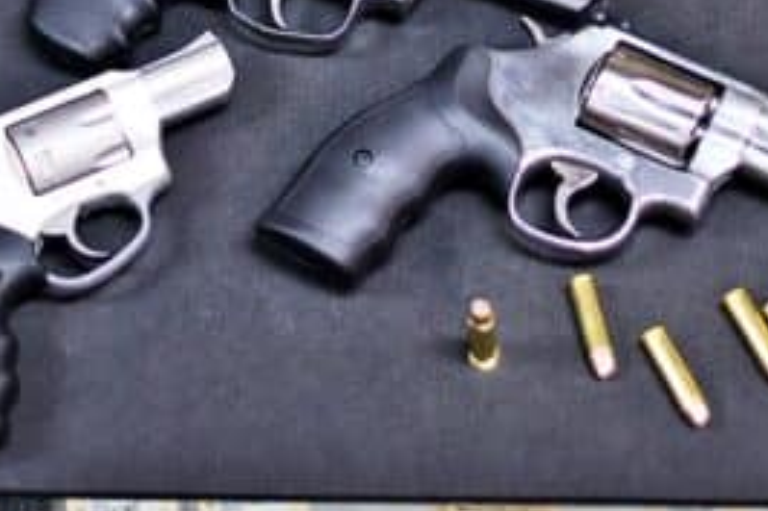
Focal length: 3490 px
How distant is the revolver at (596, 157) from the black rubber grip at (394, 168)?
0.07m
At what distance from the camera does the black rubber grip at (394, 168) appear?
1.24m
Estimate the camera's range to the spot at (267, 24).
1.29m
